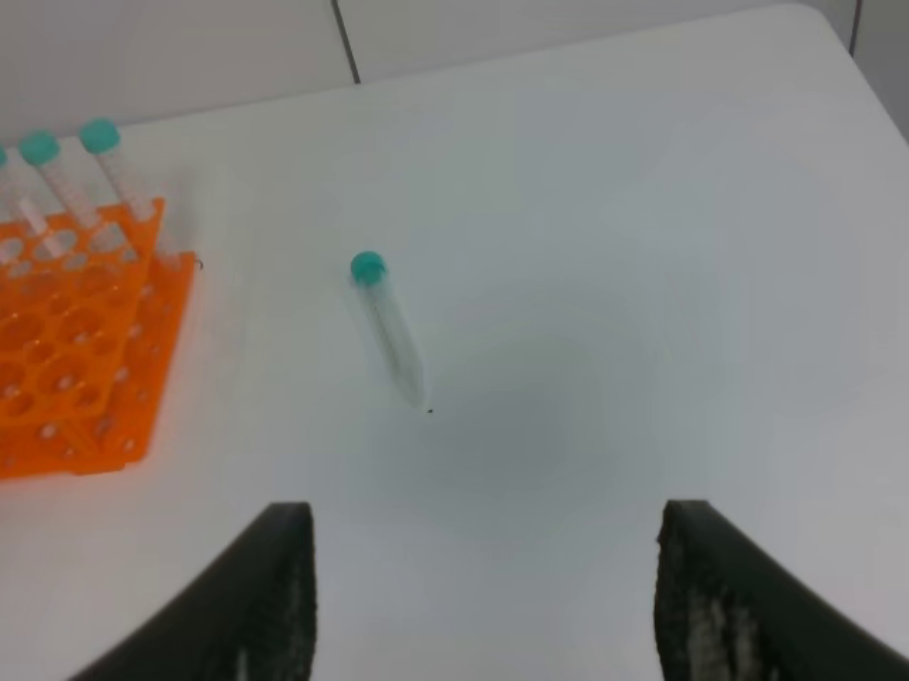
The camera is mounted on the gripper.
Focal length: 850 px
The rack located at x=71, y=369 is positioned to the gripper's left.
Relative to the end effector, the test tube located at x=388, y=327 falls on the left.
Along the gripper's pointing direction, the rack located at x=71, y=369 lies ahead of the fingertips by 331 millimetres.
